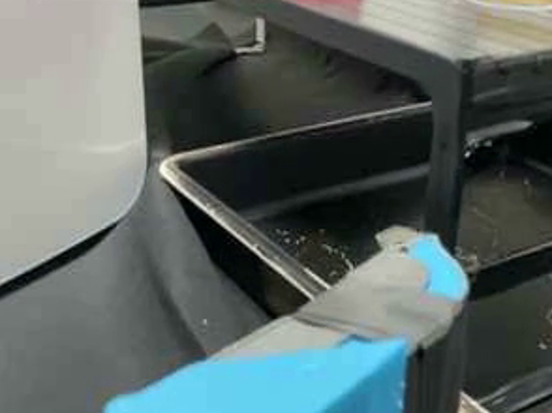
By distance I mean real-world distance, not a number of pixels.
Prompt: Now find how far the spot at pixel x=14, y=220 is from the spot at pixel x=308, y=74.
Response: 0.390 metres

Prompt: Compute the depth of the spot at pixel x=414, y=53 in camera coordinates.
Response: 0.266 metres

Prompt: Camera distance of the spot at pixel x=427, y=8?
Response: 0.320 metres

